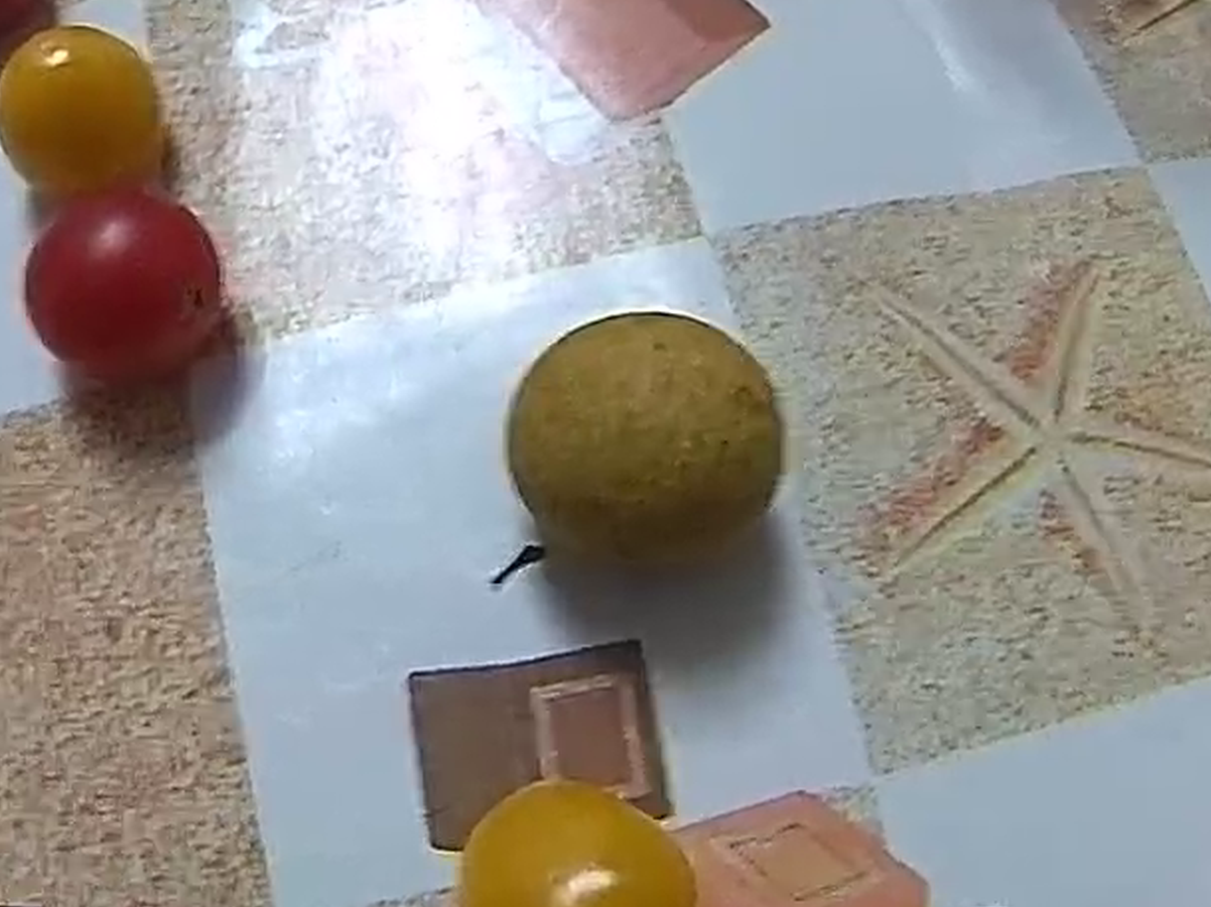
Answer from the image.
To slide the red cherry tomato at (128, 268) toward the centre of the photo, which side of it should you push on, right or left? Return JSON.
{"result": "left"}
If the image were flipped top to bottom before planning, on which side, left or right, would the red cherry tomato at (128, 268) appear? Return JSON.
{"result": "left"}
